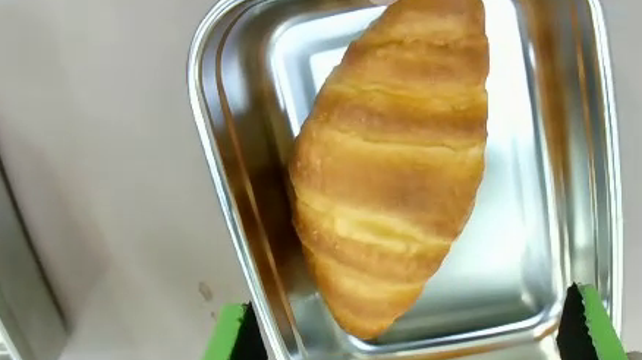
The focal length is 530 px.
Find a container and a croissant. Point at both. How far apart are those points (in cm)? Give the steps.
Container: at (592, 101), depth ≈ 16.2 cm
Croissant: at (393, 152), depth ≈ 17.3 cm
Difference across the image ≈ 6.7 cm
Depth difference = 17.3 - 16.2 = 1.1 cm
Distance = √(difference across the image² + depth difference²) = √(6.7² + 1.1²) = 6.8 cm
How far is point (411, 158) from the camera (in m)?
0.173
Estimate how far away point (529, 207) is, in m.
0.220
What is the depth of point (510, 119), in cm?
20.8
